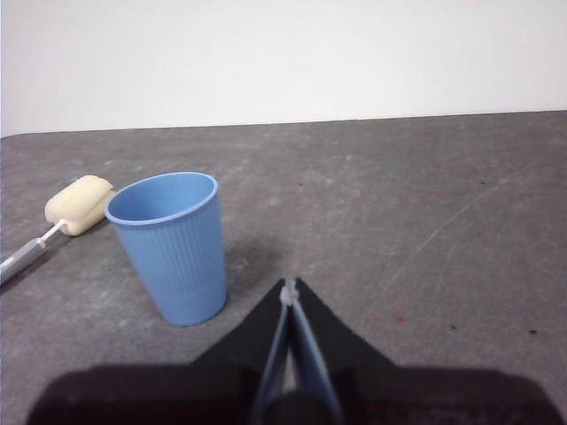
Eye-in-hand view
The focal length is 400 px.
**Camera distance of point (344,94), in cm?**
75.3 centimetres

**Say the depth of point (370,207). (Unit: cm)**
46.4 centimetres

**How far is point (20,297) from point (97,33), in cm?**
61.5 centimetres

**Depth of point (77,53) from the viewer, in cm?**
83.2 centimetres

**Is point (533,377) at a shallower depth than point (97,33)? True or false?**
true

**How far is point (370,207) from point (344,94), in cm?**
36.1 centimetres

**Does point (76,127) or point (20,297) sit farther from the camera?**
point (76,127)

